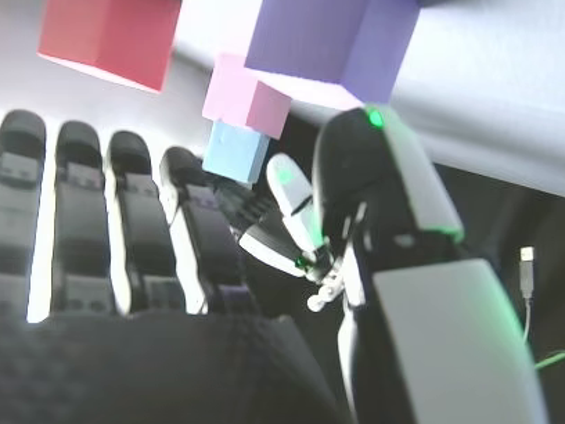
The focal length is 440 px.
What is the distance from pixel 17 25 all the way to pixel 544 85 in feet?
1.484

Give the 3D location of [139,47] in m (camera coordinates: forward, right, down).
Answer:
(0.303, -0.098, -0.113)

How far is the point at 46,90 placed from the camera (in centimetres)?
45.9

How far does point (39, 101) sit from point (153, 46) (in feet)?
0.720

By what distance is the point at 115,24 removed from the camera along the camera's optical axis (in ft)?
0.929

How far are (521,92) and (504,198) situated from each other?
2.406 ft

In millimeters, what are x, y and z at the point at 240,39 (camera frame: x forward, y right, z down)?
(397, -37, -149)

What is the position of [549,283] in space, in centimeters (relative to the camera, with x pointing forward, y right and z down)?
(94.9, 54.7, 14.8)

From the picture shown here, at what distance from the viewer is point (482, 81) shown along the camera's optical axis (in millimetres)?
327

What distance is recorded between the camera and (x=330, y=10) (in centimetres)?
19.6

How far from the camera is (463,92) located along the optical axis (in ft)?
1.219

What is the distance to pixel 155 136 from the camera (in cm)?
61.3

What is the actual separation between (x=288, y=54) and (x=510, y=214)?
3.026 ft

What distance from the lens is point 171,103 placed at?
0.624 m

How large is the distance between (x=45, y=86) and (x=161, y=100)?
0.175 meters

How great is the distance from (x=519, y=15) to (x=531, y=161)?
453 millimetres

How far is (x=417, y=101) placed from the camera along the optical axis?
0.458 metres

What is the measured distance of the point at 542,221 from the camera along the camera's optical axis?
0.962 m
